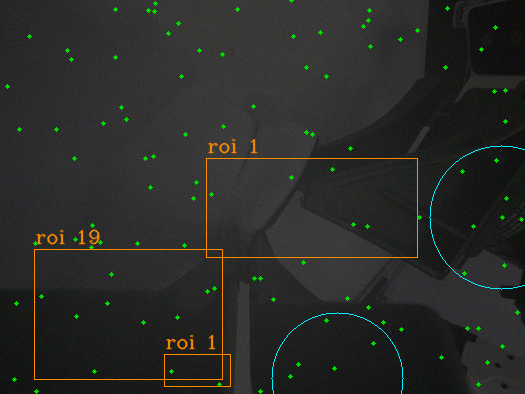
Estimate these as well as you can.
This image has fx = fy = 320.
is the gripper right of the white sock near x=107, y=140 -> yes
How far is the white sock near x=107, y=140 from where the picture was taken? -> 3.8 inches
